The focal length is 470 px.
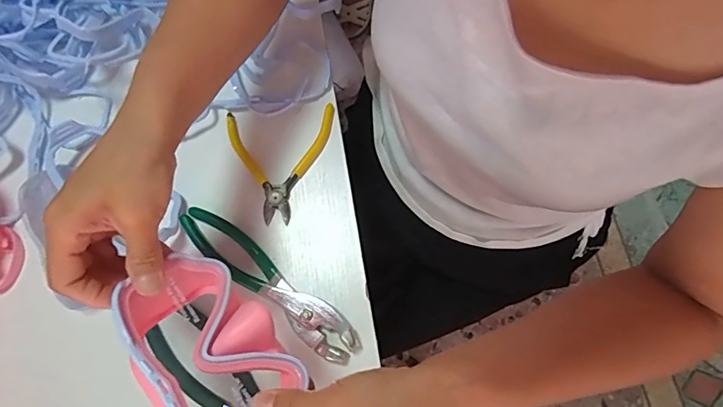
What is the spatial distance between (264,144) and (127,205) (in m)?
0.20

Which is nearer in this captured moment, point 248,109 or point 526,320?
point 526,320

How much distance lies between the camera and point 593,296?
32.7cm

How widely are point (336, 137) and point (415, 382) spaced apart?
265mm

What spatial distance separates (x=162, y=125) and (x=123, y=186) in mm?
48

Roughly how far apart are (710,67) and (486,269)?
421 mm

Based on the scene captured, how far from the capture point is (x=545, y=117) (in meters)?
0.27

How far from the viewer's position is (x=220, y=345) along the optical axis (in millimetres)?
302

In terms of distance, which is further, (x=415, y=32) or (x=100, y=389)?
(x=100, y=389)

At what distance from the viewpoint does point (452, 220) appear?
490 millimetres

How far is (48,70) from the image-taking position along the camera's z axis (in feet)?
1.53

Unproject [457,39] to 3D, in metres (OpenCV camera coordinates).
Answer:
(0.056, -0.095, 0.271)

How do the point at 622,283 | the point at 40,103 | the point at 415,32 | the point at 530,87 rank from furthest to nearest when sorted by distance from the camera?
1. the point at 40,103
2. the point at 622,283
3. the point at 415,32
4. the point at 530,87

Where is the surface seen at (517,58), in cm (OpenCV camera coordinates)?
(8.4, -7.8, 25.2)

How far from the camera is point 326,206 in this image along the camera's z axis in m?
0.45

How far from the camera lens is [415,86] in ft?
1.06

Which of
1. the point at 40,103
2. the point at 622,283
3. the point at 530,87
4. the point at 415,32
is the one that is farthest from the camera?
the point at 40,103

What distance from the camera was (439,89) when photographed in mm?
307

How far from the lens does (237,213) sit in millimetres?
455

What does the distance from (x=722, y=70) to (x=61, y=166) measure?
525 mm

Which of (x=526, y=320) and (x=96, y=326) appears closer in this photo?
(x=526, y=320)

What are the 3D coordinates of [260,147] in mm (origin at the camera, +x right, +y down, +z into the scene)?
(-101, -56, 467)

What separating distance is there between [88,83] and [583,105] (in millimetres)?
485
